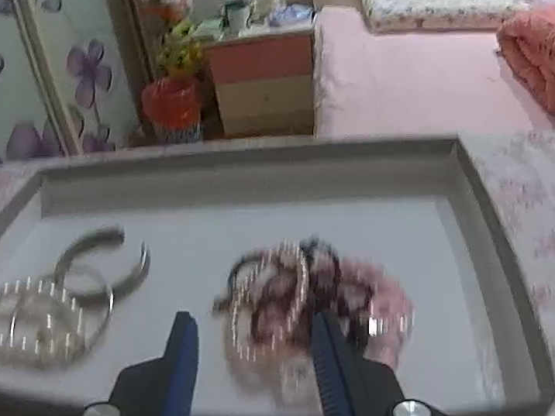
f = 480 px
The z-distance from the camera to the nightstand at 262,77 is 197 centimeters.
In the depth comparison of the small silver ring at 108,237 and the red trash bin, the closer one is the small silver ring.
